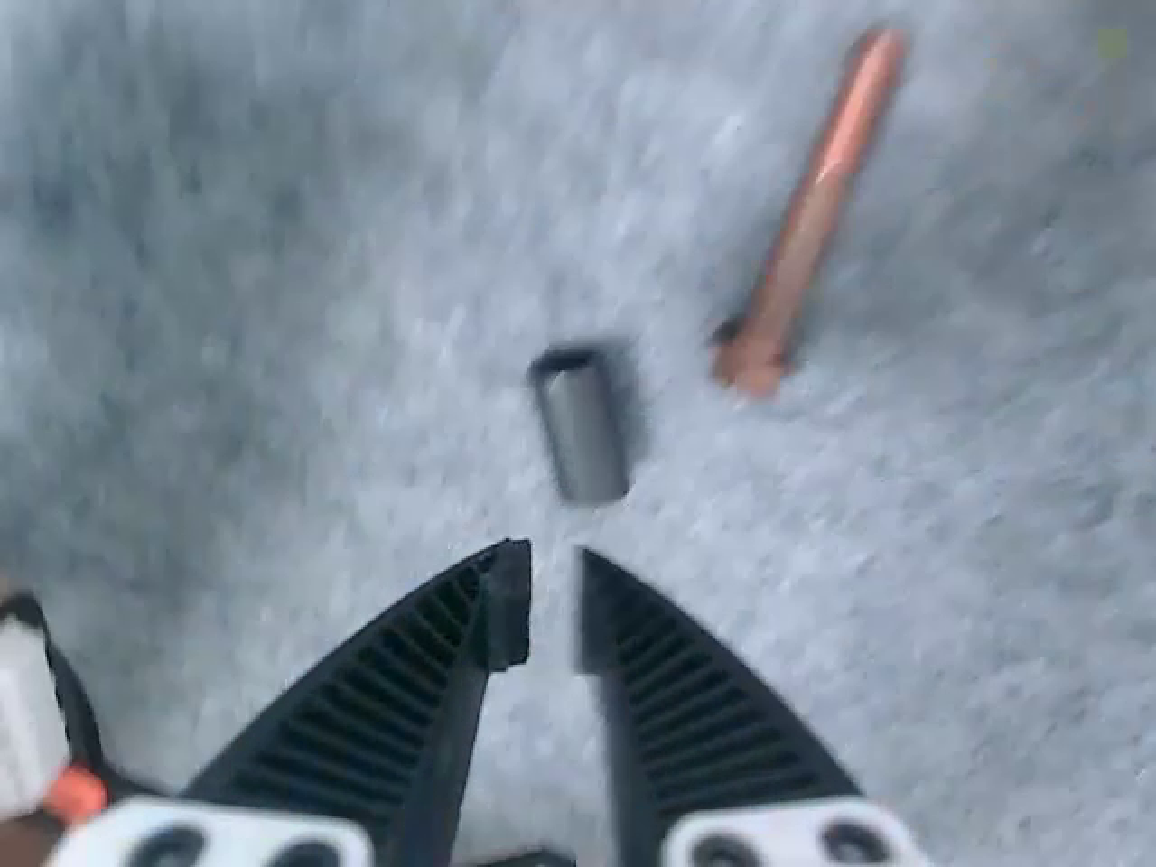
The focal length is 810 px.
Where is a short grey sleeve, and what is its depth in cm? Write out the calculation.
Pixel: (582, 421)
Endpoints: (547, 432), (619, 419)
Apparent size = √((619 − 547)² + (432 − 419)²) = 73 px
Actual size ≈ 1.6 cm
Depth = focal length × actual size ÷ apparent size = 810 × 1.6 ÷ 73 = 17.8 cm
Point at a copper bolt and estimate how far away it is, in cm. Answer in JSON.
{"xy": [808, 214], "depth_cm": 16.4}
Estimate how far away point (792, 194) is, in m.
0.170
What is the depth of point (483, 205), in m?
0.171
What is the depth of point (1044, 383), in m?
0.188
